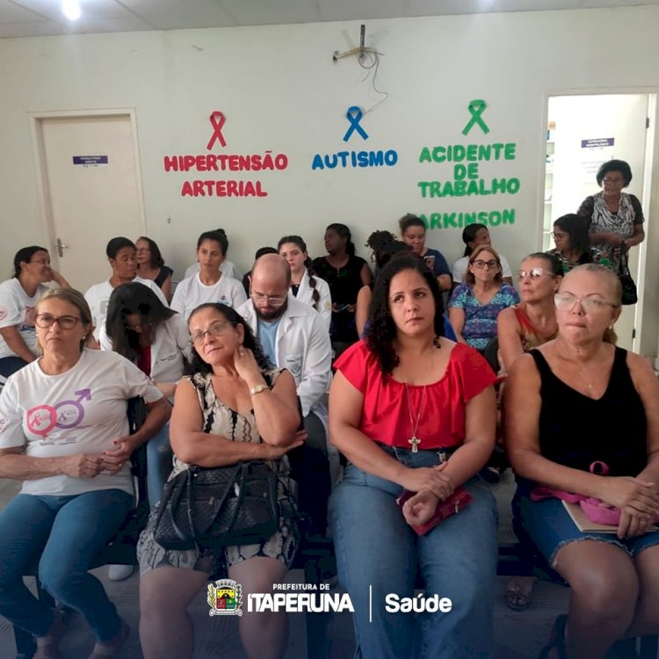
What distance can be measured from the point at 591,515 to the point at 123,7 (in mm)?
4518

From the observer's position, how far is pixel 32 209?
503cm

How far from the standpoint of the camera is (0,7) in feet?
13.2

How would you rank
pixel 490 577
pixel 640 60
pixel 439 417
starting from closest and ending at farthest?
pixel 490 577, pixel 439 417, pixel 640 60

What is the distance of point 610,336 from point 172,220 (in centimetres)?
404

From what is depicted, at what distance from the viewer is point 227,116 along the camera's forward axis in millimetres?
4719

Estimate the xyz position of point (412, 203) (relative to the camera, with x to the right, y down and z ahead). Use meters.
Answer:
(0.73, -1.10, 4.78)

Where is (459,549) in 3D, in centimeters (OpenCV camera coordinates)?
(34, 57, 143)

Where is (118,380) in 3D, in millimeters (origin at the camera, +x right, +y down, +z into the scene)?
(-737, 179, 1908)

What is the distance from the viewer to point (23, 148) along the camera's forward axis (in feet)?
16.2

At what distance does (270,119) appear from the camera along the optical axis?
15.5ft

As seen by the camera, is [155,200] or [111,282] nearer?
[111,282]

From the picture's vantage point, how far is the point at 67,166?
16.5ft

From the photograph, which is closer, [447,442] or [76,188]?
[447,442]

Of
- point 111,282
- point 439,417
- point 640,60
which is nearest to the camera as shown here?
point 439,417

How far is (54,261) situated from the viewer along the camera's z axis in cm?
512

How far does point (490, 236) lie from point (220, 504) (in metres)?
3.94

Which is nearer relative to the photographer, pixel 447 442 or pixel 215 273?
pixel 447 442

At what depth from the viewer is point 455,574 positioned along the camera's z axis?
1385mm

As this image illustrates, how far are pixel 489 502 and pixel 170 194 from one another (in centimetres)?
416

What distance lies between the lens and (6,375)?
3459 mm

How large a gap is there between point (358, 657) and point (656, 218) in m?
4.60

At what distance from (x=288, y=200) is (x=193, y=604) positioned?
3706 mm
